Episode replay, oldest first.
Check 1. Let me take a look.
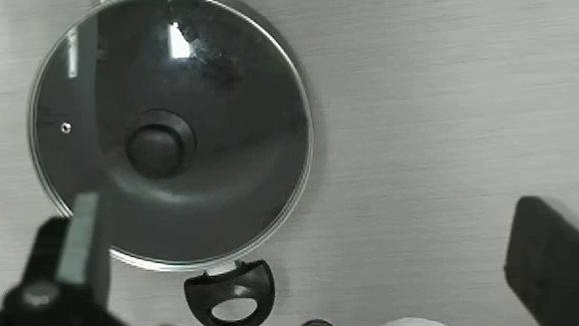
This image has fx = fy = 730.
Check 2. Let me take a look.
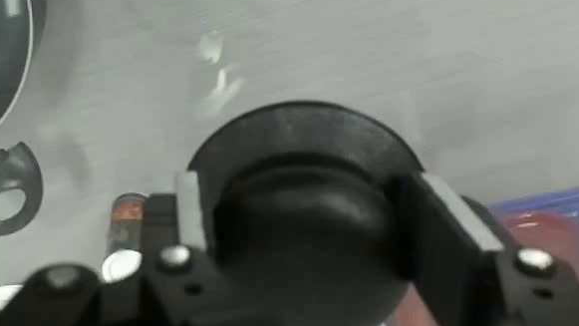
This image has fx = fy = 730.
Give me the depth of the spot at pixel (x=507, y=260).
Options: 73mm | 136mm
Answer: 136mm
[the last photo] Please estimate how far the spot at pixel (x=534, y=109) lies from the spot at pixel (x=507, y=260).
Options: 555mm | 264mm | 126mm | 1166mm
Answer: 555mm
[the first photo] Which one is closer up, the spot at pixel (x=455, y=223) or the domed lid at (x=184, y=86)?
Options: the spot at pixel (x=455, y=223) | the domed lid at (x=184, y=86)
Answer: the domed lid at (x=184, y=86)
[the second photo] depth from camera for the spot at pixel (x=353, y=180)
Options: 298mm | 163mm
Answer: 163mm
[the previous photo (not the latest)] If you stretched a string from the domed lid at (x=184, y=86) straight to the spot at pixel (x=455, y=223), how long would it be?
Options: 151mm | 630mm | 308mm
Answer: 308mm
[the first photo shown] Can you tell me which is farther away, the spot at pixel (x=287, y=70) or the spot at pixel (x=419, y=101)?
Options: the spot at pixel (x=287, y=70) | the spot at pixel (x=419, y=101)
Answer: the spot at pixel (x=419, y=101)
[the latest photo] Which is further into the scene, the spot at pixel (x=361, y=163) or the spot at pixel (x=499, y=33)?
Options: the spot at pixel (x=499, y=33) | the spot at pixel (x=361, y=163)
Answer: the spot at pixel (x=499, y=33)
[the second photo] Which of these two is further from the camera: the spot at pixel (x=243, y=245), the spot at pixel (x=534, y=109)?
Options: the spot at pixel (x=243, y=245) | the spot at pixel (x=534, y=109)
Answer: the spot at pixel (x=534, y=109)
